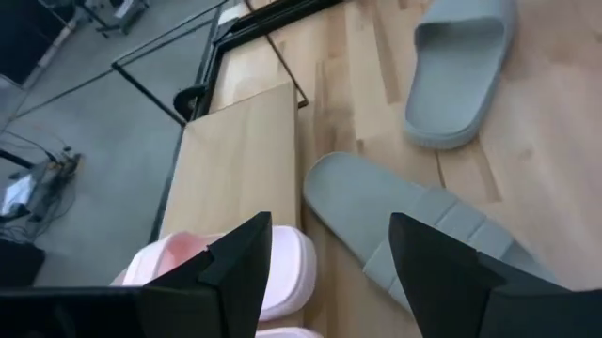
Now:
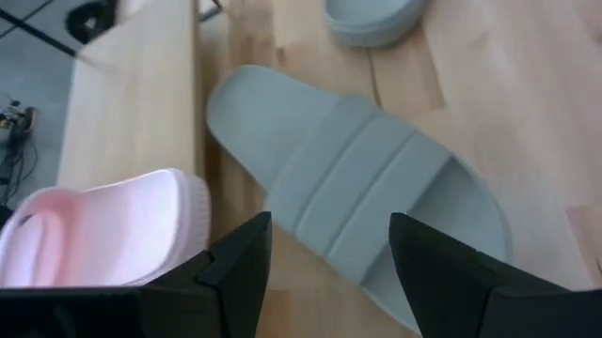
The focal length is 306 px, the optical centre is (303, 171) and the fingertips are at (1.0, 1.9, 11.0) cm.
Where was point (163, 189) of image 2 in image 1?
[287, 242]
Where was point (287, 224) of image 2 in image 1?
[384, 284]
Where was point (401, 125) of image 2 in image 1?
[474, 212]
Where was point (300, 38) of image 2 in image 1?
[377, 134]
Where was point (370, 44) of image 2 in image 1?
[439, 147]
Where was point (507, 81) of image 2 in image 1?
[549, 185]
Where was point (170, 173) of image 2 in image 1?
[291, 230]
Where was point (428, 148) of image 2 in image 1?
[496, 232]
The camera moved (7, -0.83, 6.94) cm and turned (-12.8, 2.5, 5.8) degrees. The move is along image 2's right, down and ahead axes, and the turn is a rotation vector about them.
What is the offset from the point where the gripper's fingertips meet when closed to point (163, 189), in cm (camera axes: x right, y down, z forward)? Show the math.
Same point in image 1: (287, 242)
Lens distortion: small
With the camera's turn undone = (287, 242) rotated by (12.8, -2.5, -5.8) degrees = (278, 174)
Disparity in x = 278 - 163 = 115 px
Pixels from centre = 278 - 303 = -25 px
Depth = (focal length * move right - pixels from centre * move ahead) / disparity = (306 * 7 - (-25) * 6.94) / 115 = (2142 - (-173.5)) / 115 = 2315.5 / 115 = 20.1 cm
Right of the camera = (x - centre x) * depth / focal length = (163 - 303) * 20.1 / 306 = -9.2 cm
Down from the camera = (y - centre y) * depth / focal length = (189 - 171) * 20.1 / 306 = 1.2 cm
Offset = (right, down, depth) - fingertips = (-9.2, 1.2, 20.1) - (1.0, 1.9, 11.0) = (-10.2, -0.7, 9.1) cm
Between the fingers? no
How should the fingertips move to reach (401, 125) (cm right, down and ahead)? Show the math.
Same point in image 1: (474, 212)
Lens distortion: small
With the camera's turn undone = (474, 212) rotated by (12.8, -2.5, -5.8) degrees = (457, 127)
Disparity in x = 457 - 401 = 56 px
Pixels from centre = 457 - 303 = 154 px
Depth = (focal length * move right - pixels from centre * move ahead) / disparity = (306 * 7 - 154 * 6.94) / 56 = (2142 - 1068.76) / 56 = 1073.24 / 56 = 19.2 cm
Right of the camera = (x - centre x) * depth / focal length = (401 - 303) * 19.2 / 306 = 6.1 cm
Down from the camera = (y - centre y) * depth / focal length = (125 - 171) * 19.2 / 306 = -2.9 cm
Offset = (right, down, depth) - fingertips = (6.1, -2.9, 19.2) - (1.0, 1.9, 11.0) = (5.1, -4.8, 8.2) cm
Between the fingers? no
